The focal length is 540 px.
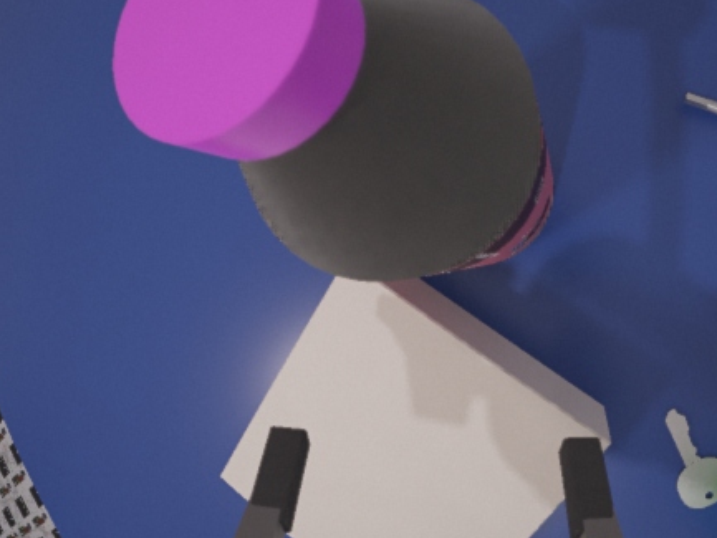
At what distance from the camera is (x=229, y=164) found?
0.280m

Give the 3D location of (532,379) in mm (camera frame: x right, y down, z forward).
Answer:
(64, 42, 190)

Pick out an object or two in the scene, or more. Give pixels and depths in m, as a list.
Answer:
- bottle (285, 58): 0.051 m
- box (416, 444): 0.195 m
- key (696, 467): 0.194 m

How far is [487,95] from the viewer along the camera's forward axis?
0.086 meters

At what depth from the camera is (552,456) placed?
0.578ft

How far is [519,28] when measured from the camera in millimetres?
220

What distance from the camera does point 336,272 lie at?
110mm

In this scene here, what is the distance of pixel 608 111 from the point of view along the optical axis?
0.680ft

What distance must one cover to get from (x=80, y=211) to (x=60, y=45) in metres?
0.135

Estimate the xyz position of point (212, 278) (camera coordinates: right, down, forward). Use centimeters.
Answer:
(-8.0, 0.6, 28.6)

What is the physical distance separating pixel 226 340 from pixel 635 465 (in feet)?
0.709

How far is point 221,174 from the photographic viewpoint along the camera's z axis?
283 millimetres

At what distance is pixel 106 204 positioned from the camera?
1.045ft
